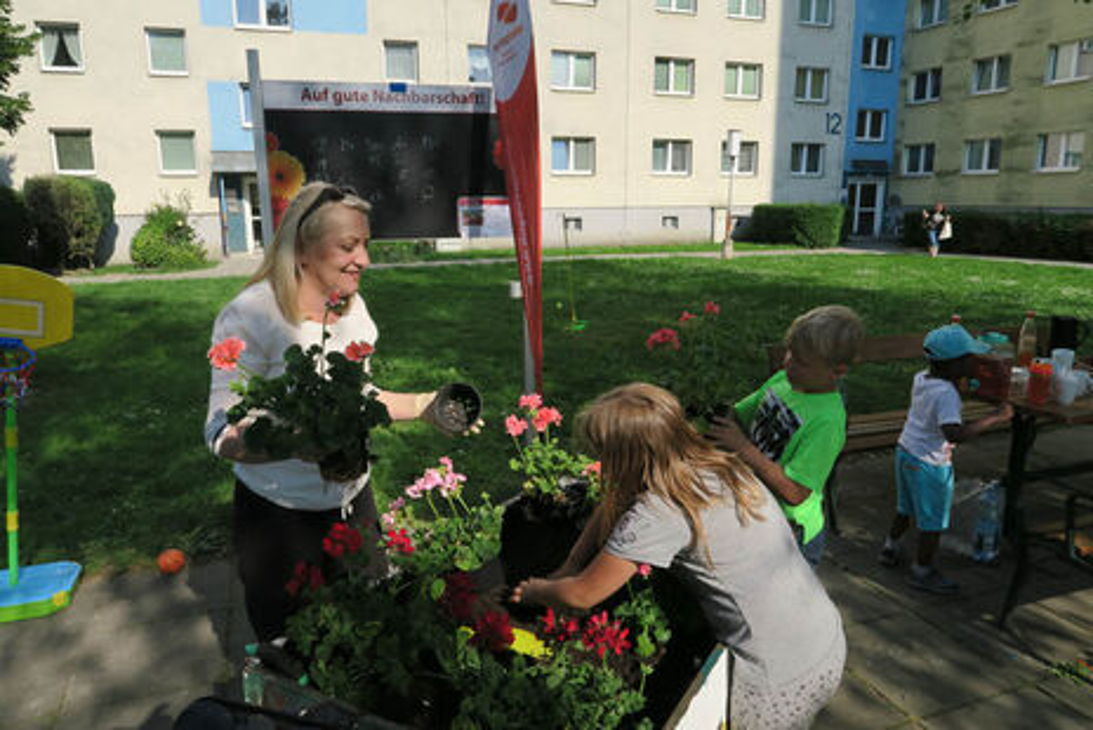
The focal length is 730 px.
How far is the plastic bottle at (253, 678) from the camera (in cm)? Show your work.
Opposite edges: (253, 642), (253, 705)
Actual size ≈ 13.9 cm
Apparent size = 705 − 642 = 63 px
Distance from the camera = focal length × actual size ÷ apparent size = 730 × 13.9 ÷ 63 = 161.1 cm
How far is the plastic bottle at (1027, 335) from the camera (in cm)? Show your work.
Opposite edges: (1030, 310), (1025, 366)
Actual size ≈ 37.3 cm
Apparent size = √((1030 − 1025)² + (366 − 310)²) = 56 px
Distance from the camera = focal length × actual size ÷ apparent size = 730 × 37.3 ÷ 56 = 486.2 cm
